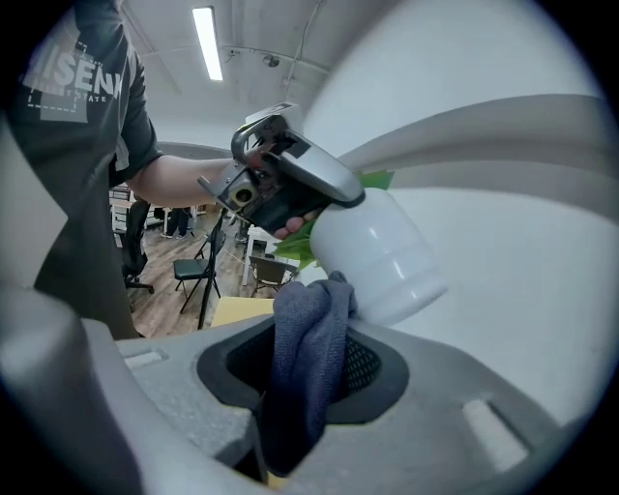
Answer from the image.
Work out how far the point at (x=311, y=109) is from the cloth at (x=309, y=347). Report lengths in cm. Approx. 250.0 cm
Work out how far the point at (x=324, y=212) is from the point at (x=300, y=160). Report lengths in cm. Approx. 4.8 cm
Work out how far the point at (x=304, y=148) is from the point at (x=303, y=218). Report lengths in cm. Approx. 6.7 cm
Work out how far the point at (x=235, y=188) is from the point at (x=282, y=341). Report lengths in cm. Approx. 14.4 cm
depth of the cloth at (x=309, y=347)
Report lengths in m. Approx. 0.082 m
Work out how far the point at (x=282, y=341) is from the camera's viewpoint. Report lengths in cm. Approx. 8.2 cm
